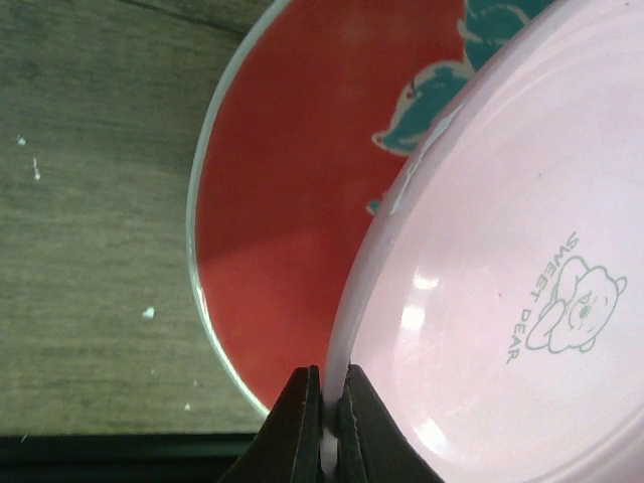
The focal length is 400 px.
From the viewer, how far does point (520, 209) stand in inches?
4.15

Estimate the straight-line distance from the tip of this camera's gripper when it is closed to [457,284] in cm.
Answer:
4.4

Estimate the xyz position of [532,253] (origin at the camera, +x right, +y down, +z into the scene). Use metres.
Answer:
(0.060, 0.002, 0.113)

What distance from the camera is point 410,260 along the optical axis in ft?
0.32

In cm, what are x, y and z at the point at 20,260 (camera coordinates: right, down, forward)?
(-11.7, 0.6, 14.9)

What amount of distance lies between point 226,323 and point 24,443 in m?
0.13

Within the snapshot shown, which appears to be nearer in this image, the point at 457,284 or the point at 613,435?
the point at 457,284

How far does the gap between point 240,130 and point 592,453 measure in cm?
18.7

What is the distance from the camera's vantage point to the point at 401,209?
74 mm

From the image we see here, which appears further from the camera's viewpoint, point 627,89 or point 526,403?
point 526,403

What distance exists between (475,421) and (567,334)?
0.04 metres

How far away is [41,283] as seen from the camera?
0.15 meters

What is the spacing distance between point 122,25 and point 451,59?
0.11 m

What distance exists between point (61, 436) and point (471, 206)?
0.21 meters

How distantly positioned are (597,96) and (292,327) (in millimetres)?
114

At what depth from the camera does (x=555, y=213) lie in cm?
11.0

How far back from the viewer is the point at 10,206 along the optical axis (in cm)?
14.2

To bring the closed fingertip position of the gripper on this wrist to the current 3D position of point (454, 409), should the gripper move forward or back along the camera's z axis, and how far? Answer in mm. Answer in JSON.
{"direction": "forward", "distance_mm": 28}

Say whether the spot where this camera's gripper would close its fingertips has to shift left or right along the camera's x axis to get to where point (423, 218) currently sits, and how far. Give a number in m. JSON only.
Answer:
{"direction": "right", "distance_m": 0.023}

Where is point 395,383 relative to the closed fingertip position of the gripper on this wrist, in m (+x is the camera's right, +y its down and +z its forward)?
(0.019, 0.004, 0.015)

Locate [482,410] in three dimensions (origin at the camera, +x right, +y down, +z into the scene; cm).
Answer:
(5.2, 5.4, 12.9)

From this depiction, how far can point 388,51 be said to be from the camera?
0.12 meters

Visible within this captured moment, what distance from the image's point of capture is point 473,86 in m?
0.07

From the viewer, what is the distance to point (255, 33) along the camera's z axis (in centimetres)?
10.3

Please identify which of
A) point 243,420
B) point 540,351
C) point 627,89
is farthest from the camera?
point 243,420

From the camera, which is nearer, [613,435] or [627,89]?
[627,89]

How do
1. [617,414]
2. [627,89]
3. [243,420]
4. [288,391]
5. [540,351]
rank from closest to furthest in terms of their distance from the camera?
[288,391], [627,89], [540,351], [617,414], [243,420]
